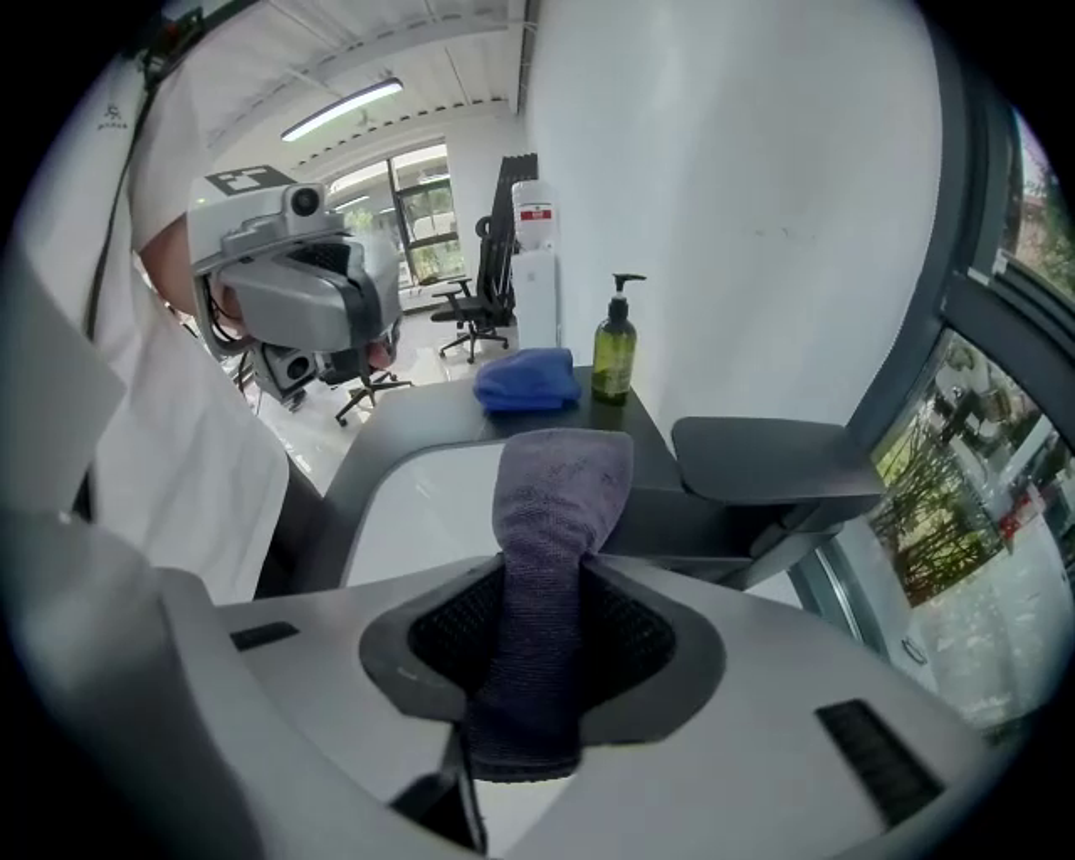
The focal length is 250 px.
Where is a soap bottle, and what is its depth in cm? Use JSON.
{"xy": [613, 358], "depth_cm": 34.2}
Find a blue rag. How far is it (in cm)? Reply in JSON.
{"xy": [524, 382], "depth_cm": 37.0}
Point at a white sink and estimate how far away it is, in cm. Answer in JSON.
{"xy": [420, 506], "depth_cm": 29.1}
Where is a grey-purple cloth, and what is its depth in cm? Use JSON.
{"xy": [558, 506], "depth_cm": 10.1}
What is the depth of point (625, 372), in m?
0.356
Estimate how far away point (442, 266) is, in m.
3.663
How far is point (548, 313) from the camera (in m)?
1.676
